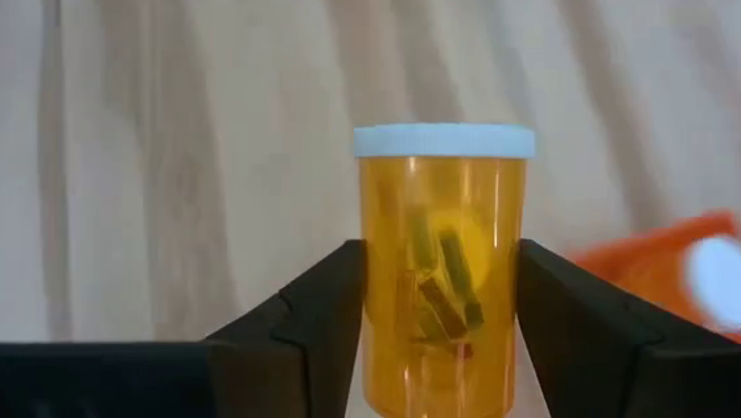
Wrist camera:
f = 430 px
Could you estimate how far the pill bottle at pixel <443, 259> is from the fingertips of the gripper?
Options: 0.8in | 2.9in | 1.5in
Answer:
0.8in
